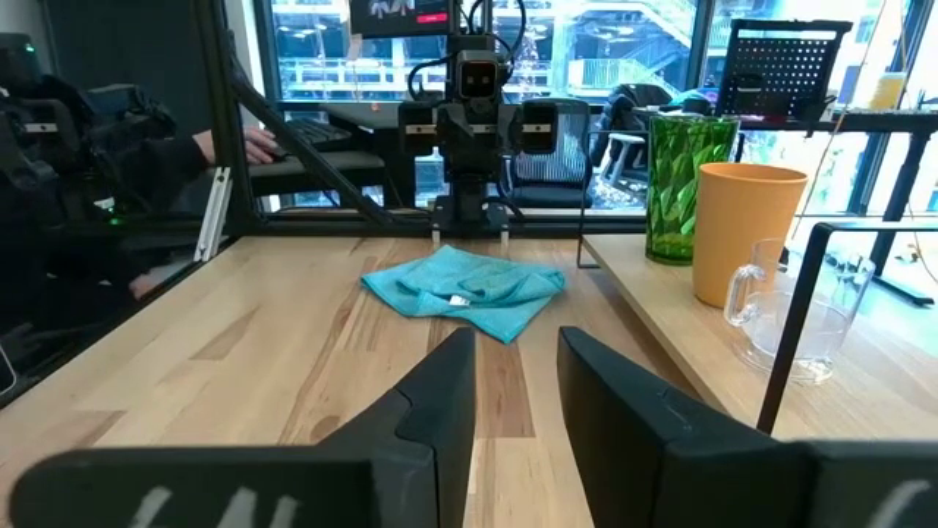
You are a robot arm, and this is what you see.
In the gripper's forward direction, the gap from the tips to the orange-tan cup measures 0.292 meters.
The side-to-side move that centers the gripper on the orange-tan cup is 0.210 meters to the right.
